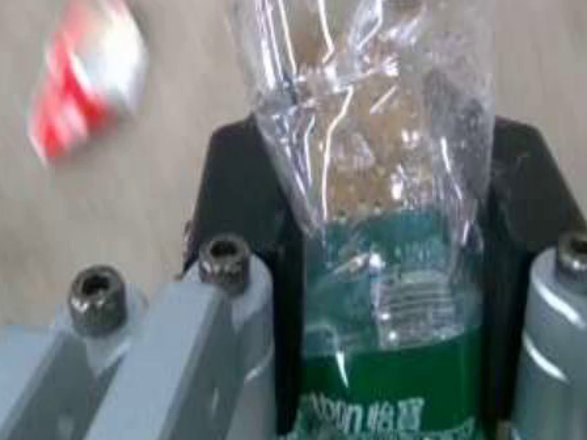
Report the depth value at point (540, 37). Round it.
It's 59 cm away.
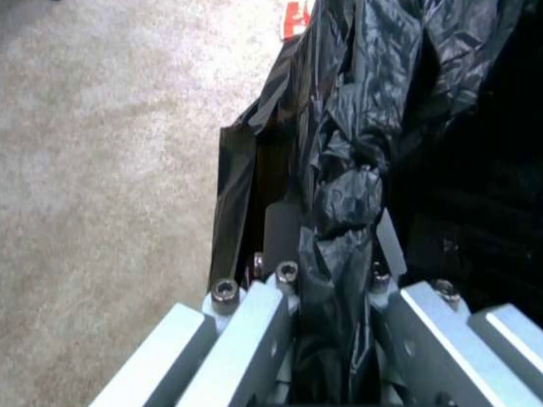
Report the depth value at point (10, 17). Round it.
It's 67 cm away.
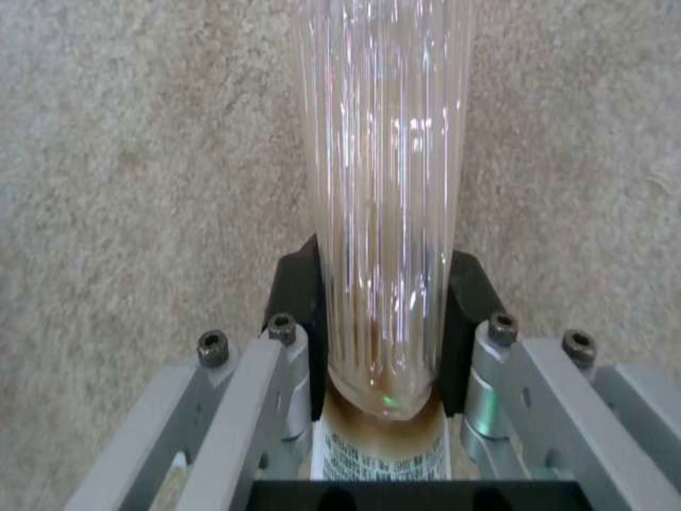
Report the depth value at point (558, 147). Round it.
It's 15 cm away.
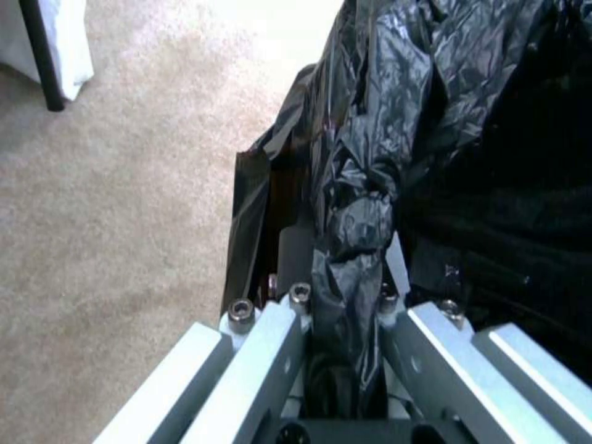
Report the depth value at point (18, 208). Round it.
It's 45 cm away.
